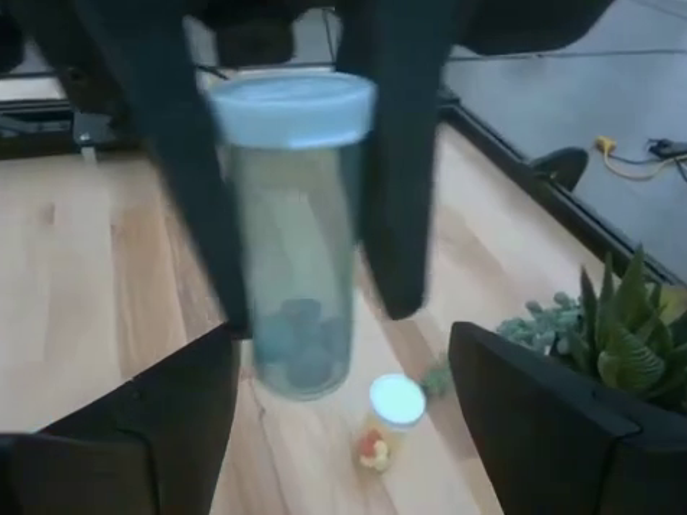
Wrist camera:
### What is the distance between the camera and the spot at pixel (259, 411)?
~0.273 meters.

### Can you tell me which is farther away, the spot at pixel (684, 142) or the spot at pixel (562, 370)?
The spot at pixel (684, 142).

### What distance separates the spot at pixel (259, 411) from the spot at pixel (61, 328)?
~0.144 meters.

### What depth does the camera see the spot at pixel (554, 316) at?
~0.275 meters.

